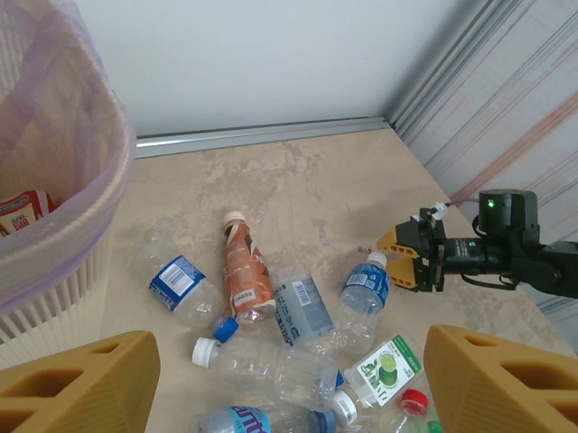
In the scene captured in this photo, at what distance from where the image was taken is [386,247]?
53.3cm

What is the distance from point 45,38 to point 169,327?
319mm

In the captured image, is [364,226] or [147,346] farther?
[364,226]

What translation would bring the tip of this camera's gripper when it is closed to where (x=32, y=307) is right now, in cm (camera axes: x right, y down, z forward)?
(-12.6, 1.2, 7.9)

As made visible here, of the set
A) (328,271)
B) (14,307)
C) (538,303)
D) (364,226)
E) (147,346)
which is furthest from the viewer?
(538,303)

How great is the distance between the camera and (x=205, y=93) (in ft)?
2.10

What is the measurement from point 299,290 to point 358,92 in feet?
1.94

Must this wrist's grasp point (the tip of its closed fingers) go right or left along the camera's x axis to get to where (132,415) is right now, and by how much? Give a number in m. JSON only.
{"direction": "left", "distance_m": 0.036}

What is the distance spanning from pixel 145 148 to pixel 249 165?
17.5 cm

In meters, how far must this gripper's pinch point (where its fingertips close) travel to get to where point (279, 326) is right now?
0.39

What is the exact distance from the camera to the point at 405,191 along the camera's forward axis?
75.9 centimetres

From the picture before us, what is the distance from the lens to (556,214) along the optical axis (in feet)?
2.31

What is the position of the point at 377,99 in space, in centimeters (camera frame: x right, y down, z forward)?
(24.3, -30.4, 93.0)

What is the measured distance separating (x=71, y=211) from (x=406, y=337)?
0.52 m

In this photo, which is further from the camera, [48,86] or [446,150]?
[446,150]

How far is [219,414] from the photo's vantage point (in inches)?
13.22

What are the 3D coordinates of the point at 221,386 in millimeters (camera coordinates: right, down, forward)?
(-74, 201, 408)

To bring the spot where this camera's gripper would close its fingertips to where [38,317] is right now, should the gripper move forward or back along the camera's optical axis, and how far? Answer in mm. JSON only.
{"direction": "forward", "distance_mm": 94}

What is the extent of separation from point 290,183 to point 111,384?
579 mm

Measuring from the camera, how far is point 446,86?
82.6cm

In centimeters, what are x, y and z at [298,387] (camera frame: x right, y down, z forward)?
(1.5, 19.8, 39.9)

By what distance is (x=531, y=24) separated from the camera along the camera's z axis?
671 millimetres

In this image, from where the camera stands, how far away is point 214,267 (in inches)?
19.34

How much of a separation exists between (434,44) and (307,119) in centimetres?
34.5

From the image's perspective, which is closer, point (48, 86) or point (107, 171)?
point (107, 171)

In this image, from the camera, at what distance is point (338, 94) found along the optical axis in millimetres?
831

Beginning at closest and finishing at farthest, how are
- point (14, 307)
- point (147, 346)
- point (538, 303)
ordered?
point (147, 346), point (14, 307), point (538, 303)
